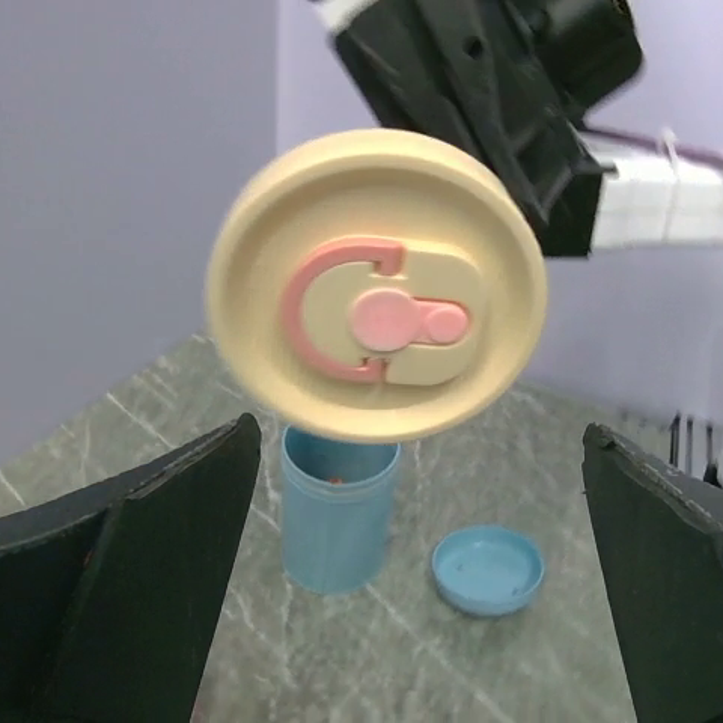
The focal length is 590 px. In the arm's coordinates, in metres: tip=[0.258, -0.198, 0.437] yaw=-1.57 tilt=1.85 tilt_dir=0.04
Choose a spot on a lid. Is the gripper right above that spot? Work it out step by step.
Lid: at (378, 286)
Spot straight below the gripper: below the picture
Gap right in the picture ≈ -0.017 m
Gap up in the picture ≈ 0.059 m
Picture right, in the arm's axes = (cos(yaw), sin(yaw)) = (cos(-1.57), sin(-1.57)) = (0.001, -1.000)
Picture up, in the arm's axes = (-sin(yaw), cos(yaw)) = (1.000, 0.001)
Move = gap right × picture right + gap up × picture up = -0.017 × (0.001, -1.000) + 0.059 × (1.000, 0.001) = (0.059, 0.017) m
Target = tip + move = (0.258, -0.198) + (0.059, 0.017) = (0.317, -0.181) m
Distance to move = √(0.059² + 0.017²) = 0.061 m
Lined up (within 0.02 m)? 0.061 ≥ 0.02, so no
